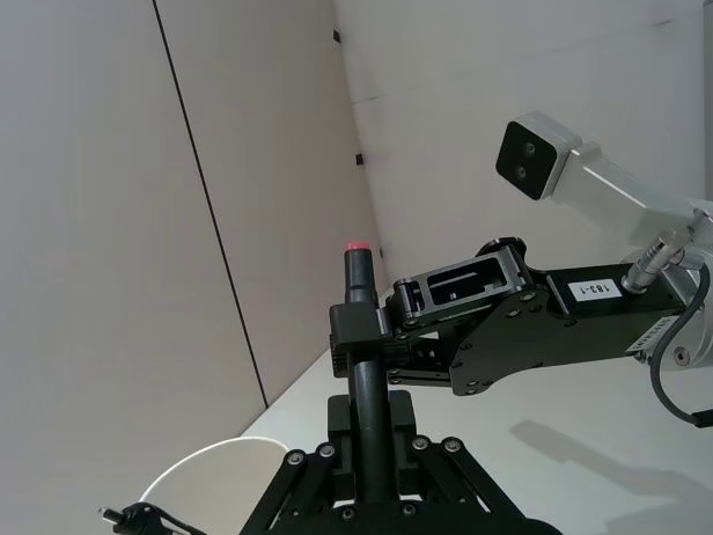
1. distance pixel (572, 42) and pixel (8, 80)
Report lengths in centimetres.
63.6 centimetres.
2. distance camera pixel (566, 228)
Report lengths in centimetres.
69.7 centimetres.
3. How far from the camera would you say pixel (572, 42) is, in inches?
23.9 inches.
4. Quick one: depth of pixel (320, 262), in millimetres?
669 millimetres.
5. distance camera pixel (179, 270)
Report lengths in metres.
0.438 metres.
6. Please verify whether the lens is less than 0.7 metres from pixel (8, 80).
Yes.
